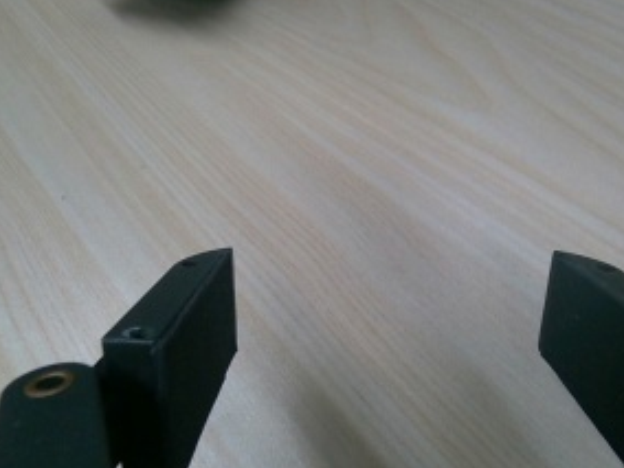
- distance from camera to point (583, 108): 15.7cm.
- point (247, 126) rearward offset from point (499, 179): 2.7cm.
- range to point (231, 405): 12.4cm.
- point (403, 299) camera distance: 13.2cm.
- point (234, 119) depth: 17.7cm.
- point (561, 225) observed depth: 13.7cm.
